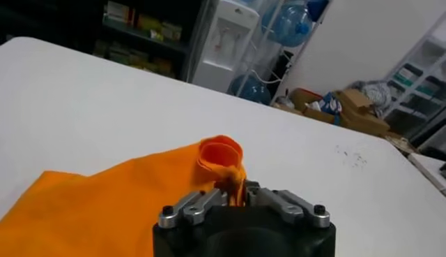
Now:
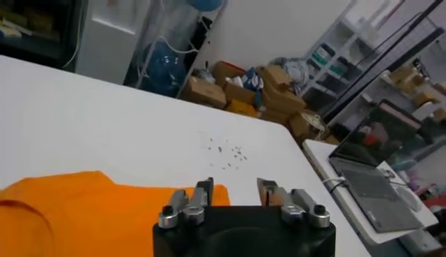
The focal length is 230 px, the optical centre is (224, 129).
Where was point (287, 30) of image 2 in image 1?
[365, 55]
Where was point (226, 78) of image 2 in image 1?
[305, 103]
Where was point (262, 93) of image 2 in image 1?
[341, 117]
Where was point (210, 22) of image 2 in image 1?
[292, 55]
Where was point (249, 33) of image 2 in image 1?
[325, 61]
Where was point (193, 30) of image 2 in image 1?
[275, 62]
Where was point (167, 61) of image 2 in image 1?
[255, 90]
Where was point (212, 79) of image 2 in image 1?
[292, 104]
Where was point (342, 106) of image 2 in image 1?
[435, 128]
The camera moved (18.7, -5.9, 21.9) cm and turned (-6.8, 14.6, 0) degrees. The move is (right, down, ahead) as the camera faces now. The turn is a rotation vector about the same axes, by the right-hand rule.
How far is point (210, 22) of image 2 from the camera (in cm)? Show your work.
Match in image 1: (292, 55)
Lens distortion: small
Without the rotation = (292, 55) rotated by (6.8, -14.6, 0) degrees = (233, 27)
Shift in x = 233 − 210 = 23 px
Pixels from centre = 233 − 224 = 9 px
Depth = (focal length × move right − pixels from centre × move ahead) / shift = (230 × 18.7 − 9 × 21.9) / 23 = (4301 − 197.1) / 23 = 4103.9 / 23 = 178.4 cm
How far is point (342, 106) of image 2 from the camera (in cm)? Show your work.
Match in image 1: (435, 128)
Lens distortion: small
Without the rotation = (435, 128) rotated by (6.8, -14.6, 0) degrees = (347, 103)
Shift in x = 347 − 342 = 5 px, too small to triangulate
Depth by eye ≈ 262.0 cm
